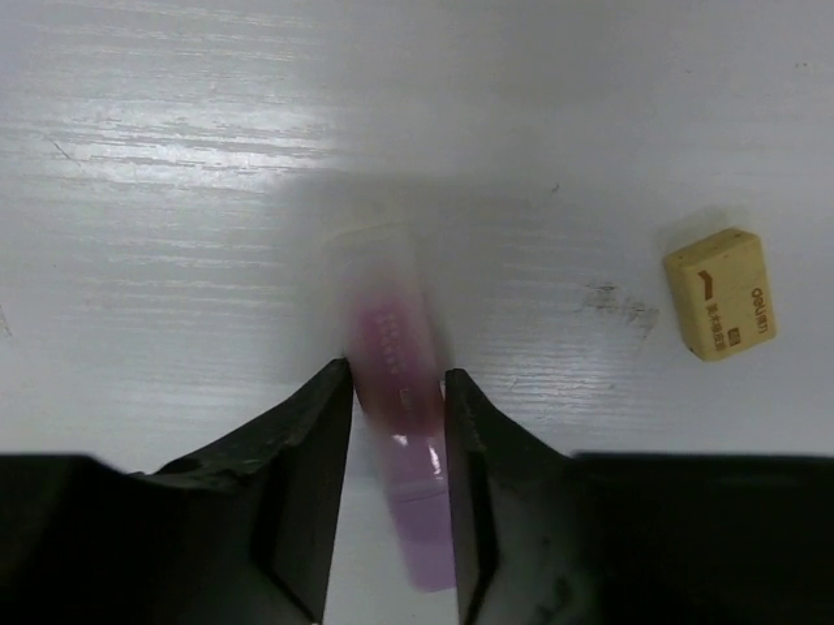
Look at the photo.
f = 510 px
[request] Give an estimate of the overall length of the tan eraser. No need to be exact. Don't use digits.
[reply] Three centimetres
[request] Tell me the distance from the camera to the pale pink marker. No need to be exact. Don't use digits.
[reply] Fifteen centimetres
